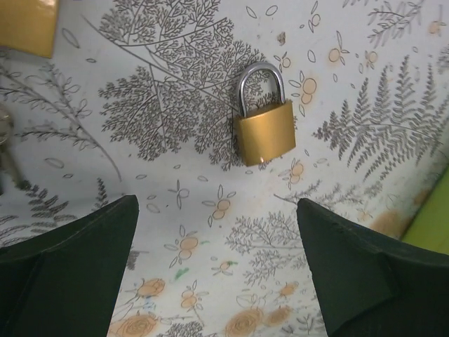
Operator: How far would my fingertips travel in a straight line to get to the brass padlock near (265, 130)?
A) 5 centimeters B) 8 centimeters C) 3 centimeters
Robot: A
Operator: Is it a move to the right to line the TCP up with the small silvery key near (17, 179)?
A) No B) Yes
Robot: A
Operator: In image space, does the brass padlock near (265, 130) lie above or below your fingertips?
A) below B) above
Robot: B
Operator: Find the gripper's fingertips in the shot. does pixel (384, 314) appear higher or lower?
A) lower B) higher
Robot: A
